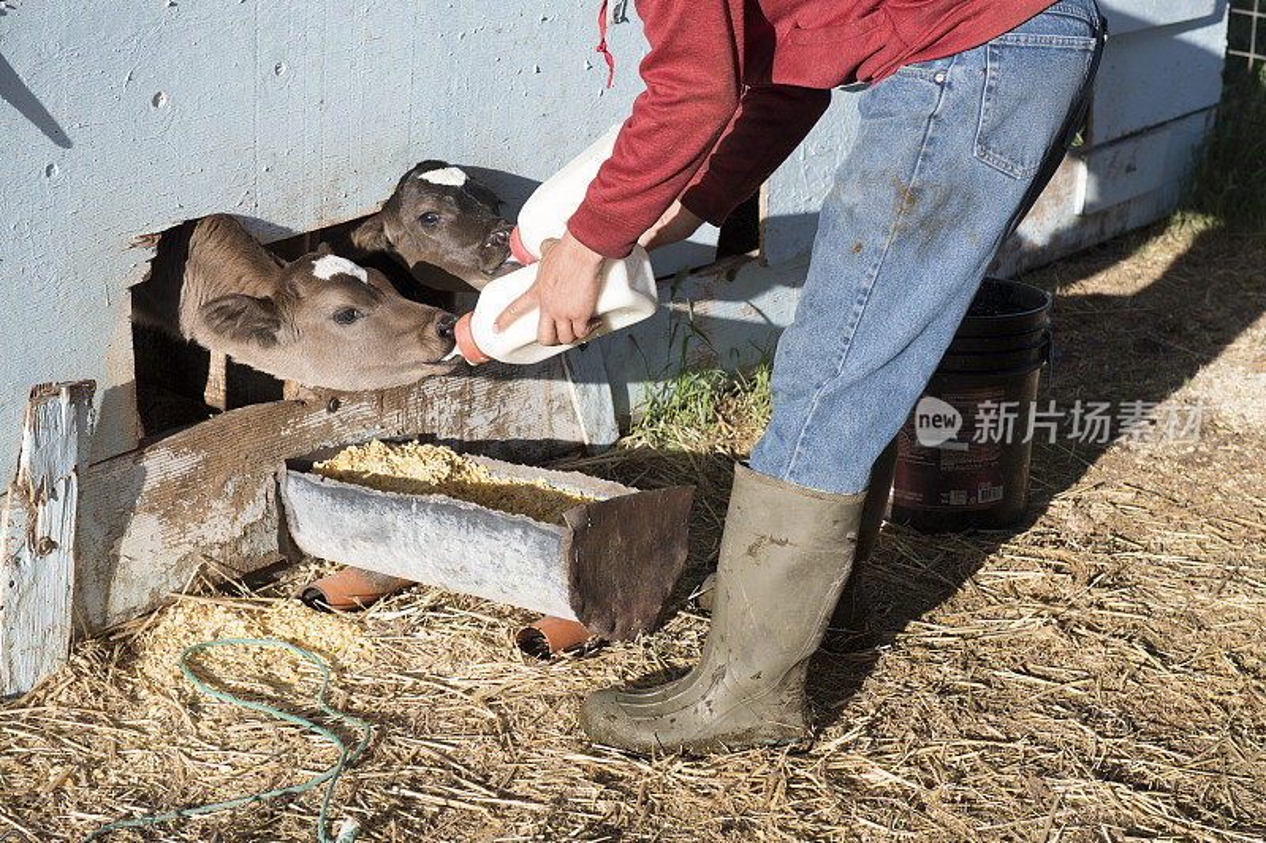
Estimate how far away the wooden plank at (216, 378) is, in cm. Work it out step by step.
Endpoints: (216, 351), (214, 409)
True size ≈ 18.0 cm
Size in the image = √((216 - 214)² + (409 - 351)²) = 58 px
Focal length ≈ 1300 px
Distance from the camera = focal length × true size / size in the image = 1300 × 18.0 / 58 = 403.4 cm
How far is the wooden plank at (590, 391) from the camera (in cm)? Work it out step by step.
Endpoints: (578, 347), (604, 451)
True size ≈ 37.4 cm
Size in the image = √((604 - 578)² + (451 - 347)²) = 107 px
Distance from the camera = focal length × true size / size in the image = 1300 × 37.4 / 107 = 454.4 cm
